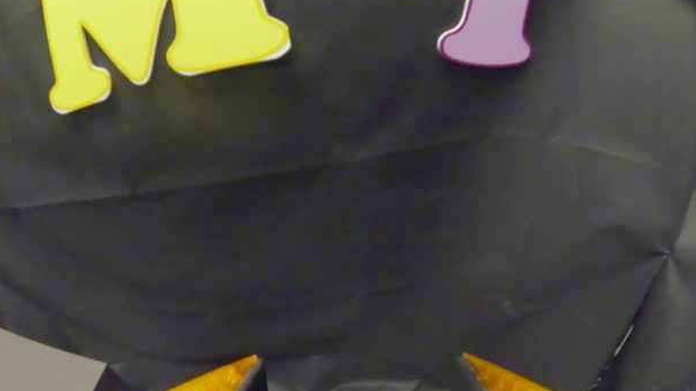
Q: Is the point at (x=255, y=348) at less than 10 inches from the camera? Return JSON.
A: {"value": false}
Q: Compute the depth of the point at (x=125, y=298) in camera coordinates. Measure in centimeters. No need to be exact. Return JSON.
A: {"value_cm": 65}
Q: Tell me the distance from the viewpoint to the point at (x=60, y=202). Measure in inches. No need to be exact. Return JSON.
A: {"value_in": 19}
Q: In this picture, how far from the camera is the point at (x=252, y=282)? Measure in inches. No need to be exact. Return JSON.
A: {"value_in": 25}
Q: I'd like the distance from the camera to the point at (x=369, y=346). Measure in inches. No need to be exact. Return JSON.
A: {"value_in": 32}
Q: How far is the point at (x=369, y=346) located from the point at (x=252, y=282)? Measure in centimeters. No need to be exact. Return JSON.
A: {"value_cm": 38}
